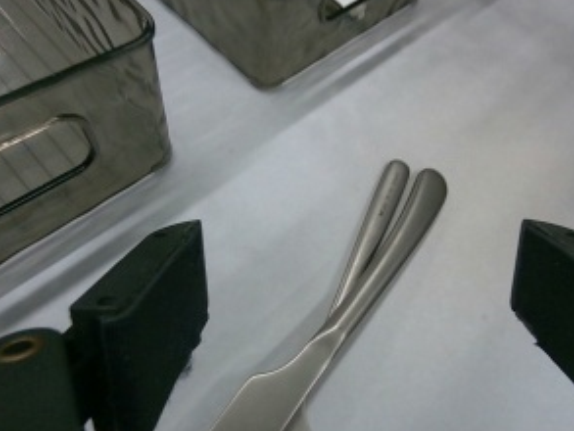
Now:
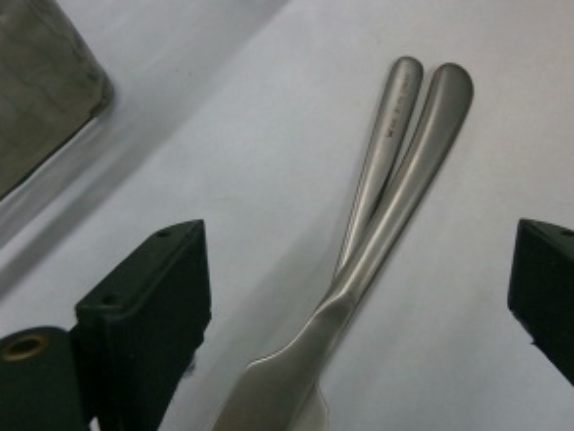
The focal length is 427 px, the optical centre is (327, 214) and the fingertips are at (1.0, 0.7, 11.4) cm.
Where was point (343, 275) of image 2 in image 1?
[336, 315]
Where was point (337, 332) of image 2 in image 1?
[328, 360]
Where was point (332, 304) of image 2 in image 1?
[326, 335]
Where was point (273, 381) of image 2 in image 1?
[271, 393]
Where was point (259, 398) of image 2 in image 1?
[257, 407]
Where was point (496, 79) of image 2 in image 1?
[465, 185]
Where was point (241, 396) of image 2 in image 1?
[241, 405]
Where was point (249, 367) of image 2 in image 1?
[251, 380]
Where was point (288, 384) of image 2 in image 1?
[284, 398]
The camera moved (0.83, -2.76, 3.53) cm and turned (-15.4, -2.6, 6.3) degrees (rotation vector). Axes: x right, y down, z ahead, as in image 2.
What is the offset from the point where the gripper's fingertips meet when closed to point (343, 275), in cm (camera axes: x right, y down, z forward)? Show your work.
In image 1: (336, 315)
Lens distortion: small
Corrected for the turn = (336, 315) rotated by (15.4, 2.6, -6.3) degrees = (360, 196)
Disparity in y = 196 − 275 = -79 px
Pixels from centre = 196 − 214 = -18 px
Depth = (focal length × move down − pixels from centre × move ahead) ÷ disparity = (427 × (-2.76) − (-18) × 3.53) ÷ (-79) = (-1178.52 − (-63.54)) ÷ (-79) = -1114.98 ÷ (-79) = 14.1 cm
Right of the camera = (x − centre x) × depth ÷ focal length = (343 − 327) × 14.1 ÷ 427 = 0.5 cm
Down from the camera = (y − centre y) × depth ÷ focal length = (275 − 214) × 14.1 ÷ 427 = 2.0 cm
Offset = (right, down, depth) − fingertips = (0.5, 2.0, 14.1) − (1.0, 0.7, 11.4) = (-0.5, 1.3, 2.7) cm
Between the fingers? no
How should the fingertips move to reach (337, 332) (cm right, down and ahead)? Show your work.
In image 1: (328, 360)
Lens distortion: small
Corrected for the turn = (328, 360) rotated by (15.4, 2.6, -6.3) degrees = (356, 238)
Disparity in y = 238 − 332 = -94 px
Pixels from centre = 238 − 214 = 24 px
Depth = (focal length × move down − pixels from centre × move ahead) ÷ disparity = (427 × (-2.76) − 24 × 3.53) ÷ (-94) = (-1178.52 − 84.72) ÷ (-94) = -1263.24 ÷ (-94) = 13.4 cm
Right of the camera = (x − centre x) × depth ÷ focal length = (337 − 327) × 13.4 ÷ 427 = 0.3 cm
Down from the camera = (y − centre y) × depth ÷ focal length = (332 − 214) × 13.4 ÷ 427 = 3.7 cm
Offset = (right, down, depth) − fingertips = (0.3, 3.7, 13.4) − (1.0, 0.7, 11.4) = (-0.7, 3.0, 2.0) cm
Between the fingers? no
